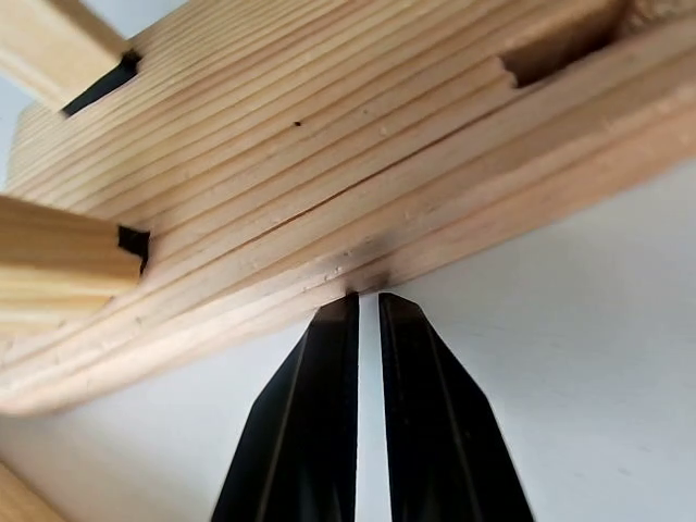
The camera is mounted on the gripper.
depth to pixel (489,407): 6 centimeters
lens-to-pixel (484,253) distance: 10 centimeters
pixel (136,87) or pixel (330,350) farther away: pixel (136,87)
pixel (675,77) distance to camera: 7 centimeters
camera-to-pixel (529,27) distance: 8 centimeters
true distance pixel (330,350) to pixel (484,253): 6 centimeters
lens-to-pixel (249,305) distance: 9 centimeters
